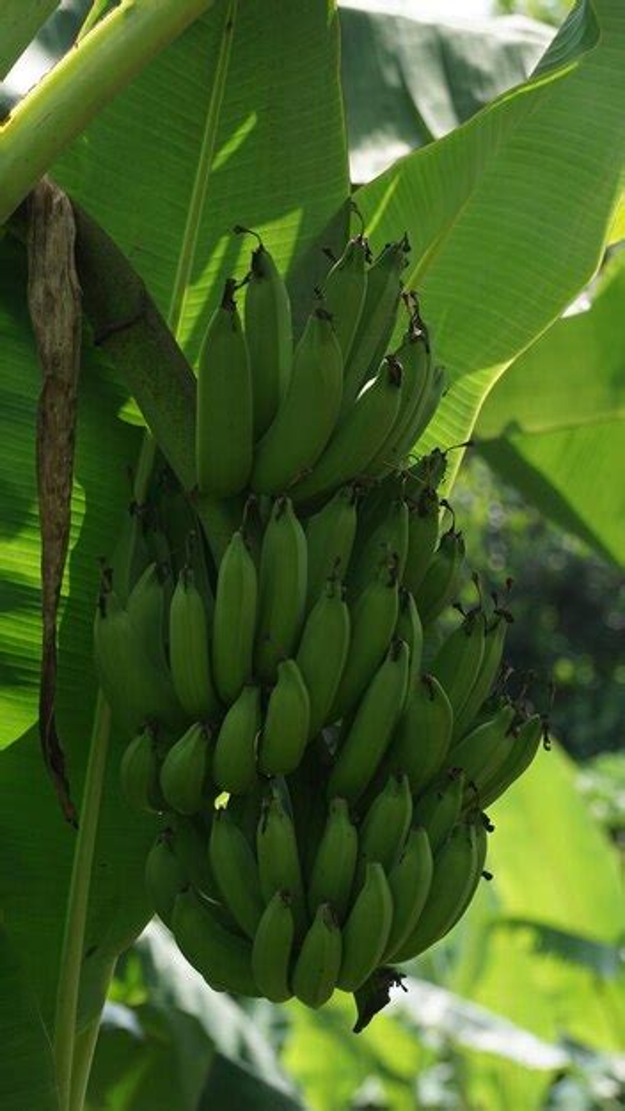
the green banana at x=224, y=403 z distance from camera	1.69 meters
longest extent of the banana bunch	0.56 meters
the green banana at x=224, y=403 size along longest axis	0.16 meters
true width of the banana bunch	0.29 meters
